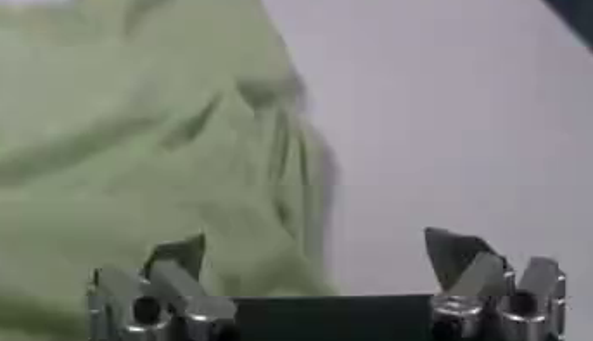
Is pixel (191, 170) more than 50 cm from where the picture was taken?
No.

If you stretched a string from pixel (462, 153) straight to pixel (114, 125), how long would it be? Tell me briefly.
I'd say 22.7 cm.

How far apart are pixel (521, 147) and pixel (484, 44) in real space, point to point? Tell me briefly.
It's about 16.6 cm.

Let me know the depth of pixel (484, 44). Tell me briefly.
That's 53.4 cm.

